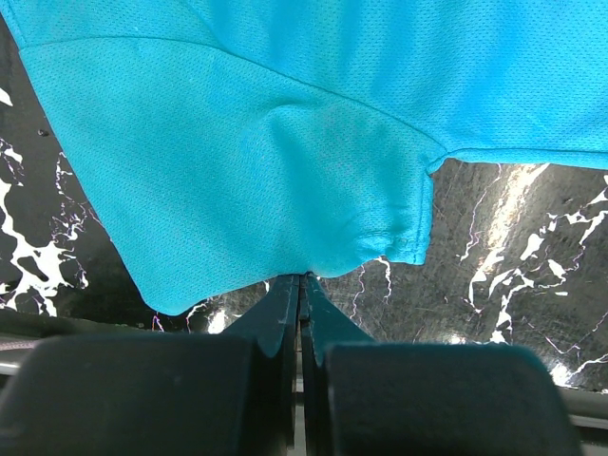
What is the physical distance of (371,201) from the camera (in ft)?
0.502

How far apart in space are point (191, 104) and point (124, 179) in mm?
39

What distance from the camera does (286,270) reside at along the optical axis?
15.1 cm

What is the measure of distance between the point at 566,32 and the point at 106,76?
168 mm

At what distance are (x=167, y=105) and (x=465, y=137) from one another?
4.63 inches

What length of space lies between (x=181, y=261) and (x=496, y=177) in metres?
0.142

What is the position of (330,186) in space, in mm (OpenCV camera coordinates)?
(10, -18, 151)

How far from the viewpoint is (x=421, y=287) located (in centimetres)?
19.2

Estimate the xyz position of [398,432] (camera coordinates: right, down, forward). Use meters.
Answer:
(0.007, 0.016, 0.030)

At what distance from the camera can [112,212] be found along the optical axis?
14.8cm

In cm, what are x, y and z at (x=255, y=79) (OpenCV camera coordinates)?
(-1.9, -5.8, 14.1)

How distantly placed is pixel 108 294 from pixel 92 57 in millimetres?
122

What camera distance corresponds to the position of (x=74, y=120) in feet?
0.466

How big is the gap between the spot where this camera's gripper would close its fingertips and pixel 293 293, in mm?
37

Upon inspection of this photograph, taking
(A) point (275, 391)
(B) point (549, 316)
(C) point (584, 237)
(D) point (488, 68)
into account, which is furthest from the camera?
(B) point (549, 316)

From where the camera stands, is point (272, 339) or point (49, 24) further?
point (49, 24)

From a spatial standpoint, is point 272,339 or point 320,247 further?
point 320,247

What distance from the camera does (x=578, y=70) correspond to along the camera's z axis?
13.4cm

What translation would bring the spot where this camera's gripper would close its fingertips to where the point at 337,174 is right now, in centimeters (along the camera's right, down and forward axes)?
(1.5, -4.2, 0.1)

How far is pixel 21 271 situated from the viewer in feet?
0.647

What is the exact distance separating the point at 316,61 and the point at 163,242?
9.3 cm

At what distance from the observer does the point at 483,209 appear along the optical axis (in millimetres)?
172

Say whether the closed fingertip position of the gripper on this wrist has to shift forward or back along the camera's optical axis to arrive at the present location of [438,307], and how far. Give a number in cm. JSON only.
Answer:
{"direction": "forward", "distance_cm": 4.9}

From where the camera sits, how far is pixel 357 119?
145 mm

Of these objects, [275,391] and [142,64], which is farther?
[142,64]

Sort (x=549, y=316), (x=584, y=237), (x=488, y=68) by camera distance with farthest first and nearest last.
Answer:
(x=549, y=316) > (x=584, y=237) > (x=488, y=68)

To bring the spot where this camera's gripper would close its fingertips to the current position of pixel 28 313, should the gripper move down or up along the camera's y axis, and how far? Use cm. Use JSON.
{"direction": "down", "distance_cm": 3.1}
